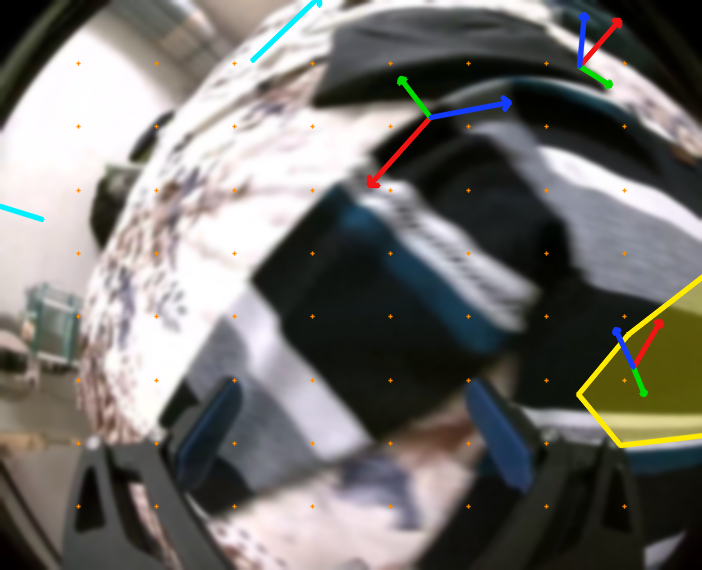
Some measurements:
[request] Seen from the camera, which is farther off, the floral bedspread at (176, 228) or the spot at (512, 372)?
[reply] The floral bedspread at (176, 228)
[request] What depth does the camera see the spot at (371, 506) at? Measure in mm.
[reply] 126mm
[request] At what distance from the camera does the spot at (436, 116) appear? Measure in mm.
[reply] 155mm
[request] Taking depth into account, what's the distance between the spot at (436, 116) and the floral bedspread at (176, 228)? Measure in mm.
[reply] 301mm
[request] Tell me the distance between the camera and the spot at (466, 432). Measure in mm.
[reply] 118mm
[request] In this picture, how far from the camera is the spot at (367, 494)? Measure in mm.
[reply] 129mm
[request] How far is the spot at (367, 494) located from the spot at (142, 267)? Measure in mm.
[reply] 377mm
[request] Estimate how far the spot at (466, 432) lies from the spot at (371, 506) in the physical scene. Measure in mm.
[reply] 73mm
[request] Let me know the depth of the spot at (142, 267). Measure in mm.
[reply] 290mm
